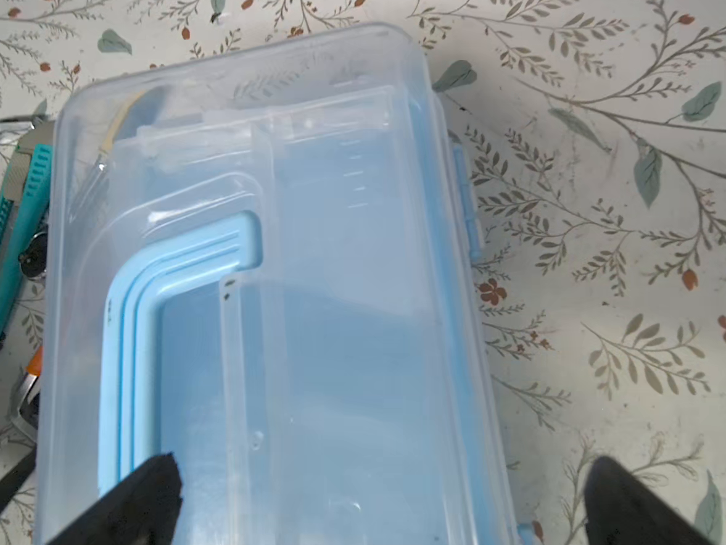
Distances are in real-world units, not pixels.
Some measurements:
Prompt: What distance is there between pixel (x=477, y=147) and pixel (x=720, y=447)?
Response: They're about 199 millimetres apart.

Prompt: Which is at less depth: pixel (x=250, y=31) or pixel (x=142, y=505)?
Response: The closer one is pixel (x=142, y=505).

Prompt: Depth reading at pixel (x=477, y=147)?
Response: Approximately 255 millimetres.

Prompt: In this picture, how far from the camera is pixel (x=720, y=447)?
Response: About 210 millimetres.

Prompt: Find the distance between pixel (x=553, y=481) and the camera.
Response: That's 222 millimetres.

